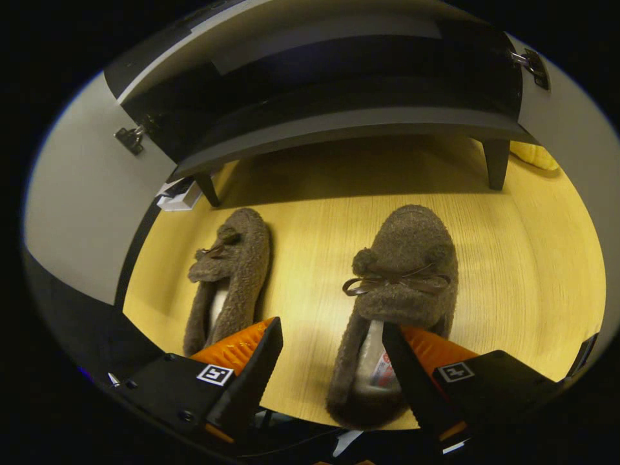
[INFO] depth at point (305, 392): 147 mm.
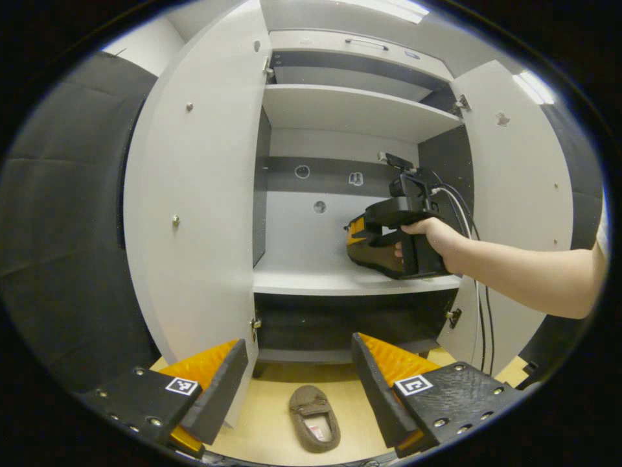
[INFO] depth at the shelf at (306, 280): 401 mm.
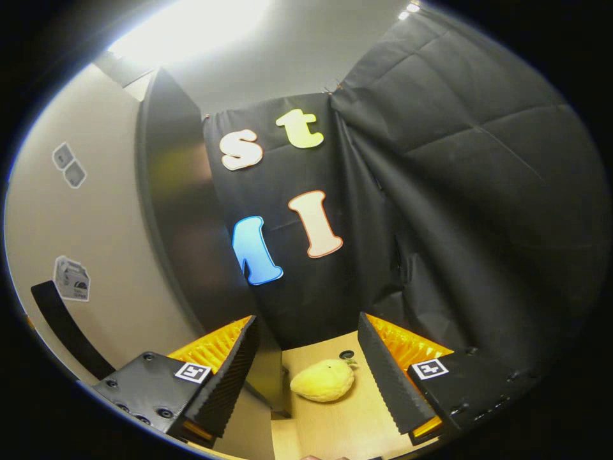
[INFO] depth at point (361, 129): 813 mm.
